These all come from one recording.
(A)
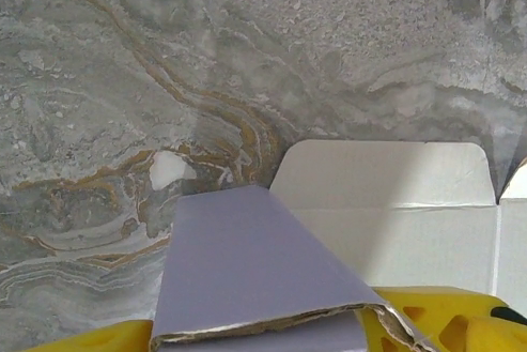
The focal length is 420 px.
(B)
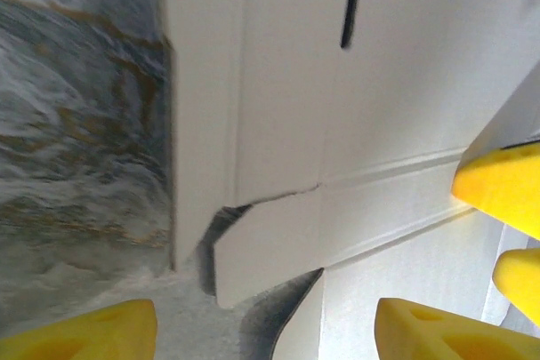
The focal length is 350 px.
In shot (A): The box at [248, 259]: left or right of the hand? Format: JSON {"estimate": "left"}
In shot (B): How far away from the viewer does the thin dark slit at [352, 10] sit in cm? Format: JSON {"estimate_cm": 12.8}
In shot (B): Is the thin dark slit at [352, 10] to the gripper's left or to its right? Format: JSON {"estimate": "right"}
